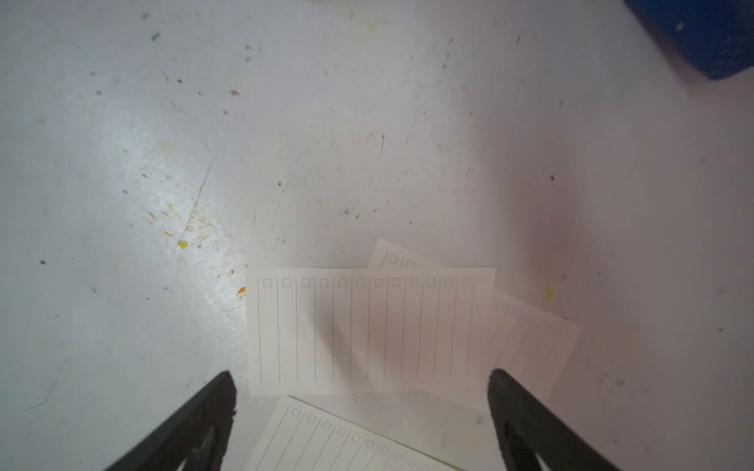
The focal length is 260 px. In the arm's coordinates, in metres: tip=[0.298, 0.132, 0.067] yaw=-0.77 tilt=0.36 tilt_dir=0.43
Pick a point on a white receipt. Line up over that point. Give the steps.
White receipt: pixel (349, 329)
Spot straight below the gripper: (352, 315)
Error right in the picture ≈ -0.002 m
Error up in the picture ≈ -0.008 m
Picture right, in the arm's axes = (cos(yaw), sin(yaw)) = (cos(-0.77), sin(-0.77)) = (0.718, -0.696)
Picture up, in the arm's axes = (-sin(yaw), cos(yaw)) = (0.696, 0.718)
Move = error right · picture right + error up · picture up = -0.002 · (0.718, -0.696) + (-0.008) · (0.696, 0.718) = (-0.007, -0.004) m
New position = tip + move = (0.298, 0.132) + (-0.007, -0.004) = (0.291, 0.128) m
Length of the move = √((-0.007)² + (-0.004)²) = 0.008 m
Already lined up (within 0.02 m)? 0.008 < 0.02, so yes
